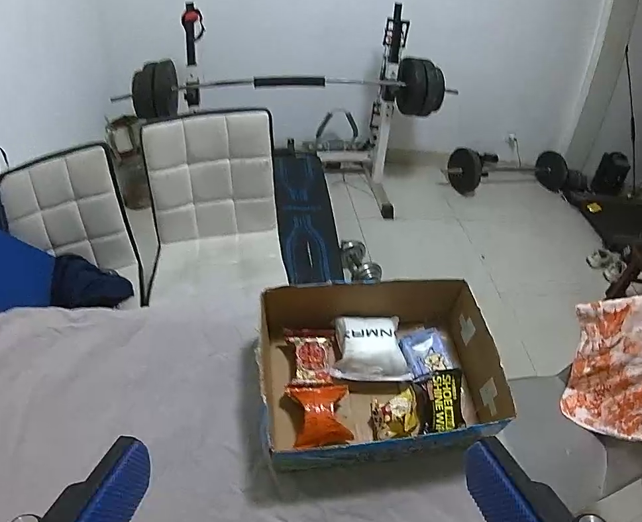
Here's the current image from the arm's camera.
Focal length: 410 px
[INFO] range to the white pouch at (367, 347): 0.603 m.
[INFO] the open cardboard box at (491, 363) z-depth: 0.556 m.
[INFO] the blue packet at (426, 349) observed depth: 0.632 m.
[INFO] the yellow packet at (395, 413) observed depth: 0.531 m.
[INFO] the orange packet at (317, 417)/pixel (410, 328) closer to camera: The orange packet at (317, 417).
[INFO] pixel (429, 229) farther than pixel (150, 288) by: 0.985 m.
